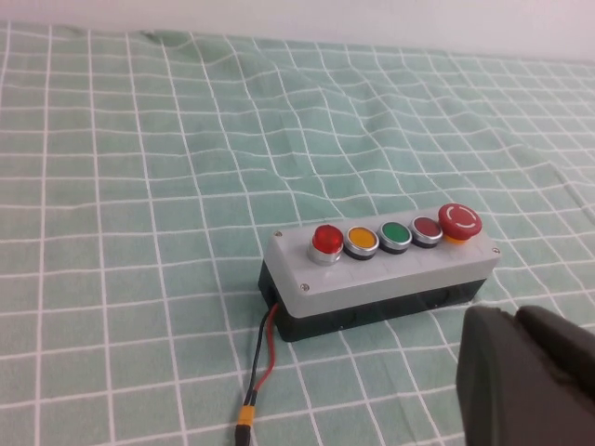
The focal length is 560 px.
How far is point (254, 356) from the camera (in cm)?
45.2
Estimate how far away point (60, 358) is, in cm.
42.1
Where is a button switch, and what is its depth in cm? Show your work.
Location: (426, 231)
Edges: (412, 232), (442, 232)
Size in the image = 442 - 412 = 30 px
Actual size ~ 2.7 cm
Distance from the camera = focal length * actual size / size in the image = 560 * 2.7 / 30 = 50.4 cm
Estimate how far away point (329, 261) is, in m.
0.444
